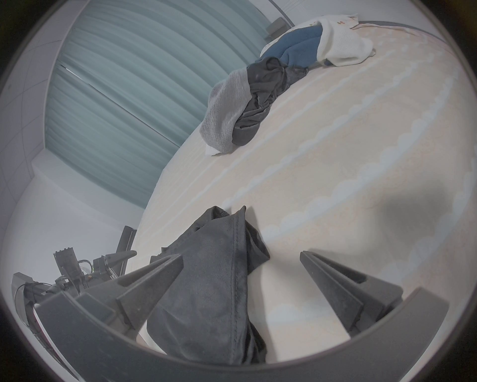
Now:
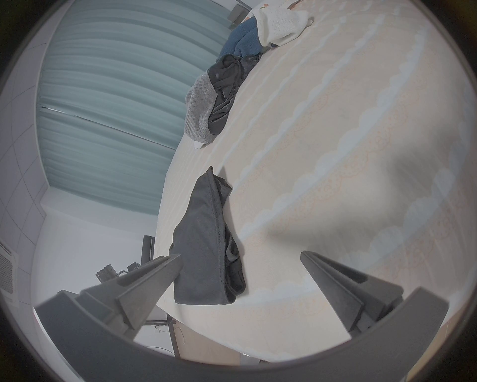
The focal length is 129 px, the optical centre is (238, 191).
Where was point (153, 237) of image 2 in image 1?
[134, 230]
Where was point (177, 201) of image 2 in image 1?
[169, 209]
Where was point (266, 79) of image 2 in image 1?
[323, 98]
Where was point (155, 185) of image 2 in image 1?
[149, 177]
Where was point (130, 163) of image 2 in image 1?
[129, 148]
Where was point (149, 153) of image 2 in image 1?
[151, 143]
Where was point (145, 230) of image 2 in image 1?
[127, 221]
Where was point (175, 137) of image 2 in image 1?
[182, 133]
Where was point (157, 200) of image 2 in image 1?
[148, 193]
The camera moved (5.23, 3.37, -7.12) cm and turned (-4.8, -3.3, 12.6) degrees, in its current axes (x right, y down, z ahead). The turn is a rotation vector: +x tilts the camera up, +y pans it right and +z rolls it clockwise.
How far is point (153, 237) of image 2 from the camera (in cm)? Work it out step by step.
Match in image 1: (134, 230)
Lens distortion: too large to triangulate
Depth by eye ≈ 210.8 cm
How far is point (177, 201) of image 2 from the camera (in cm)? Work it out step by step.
Match in image 1: (169, 209)
Lens distortion: too large to triangulate
Depth by eye ≈ 52.7 cm
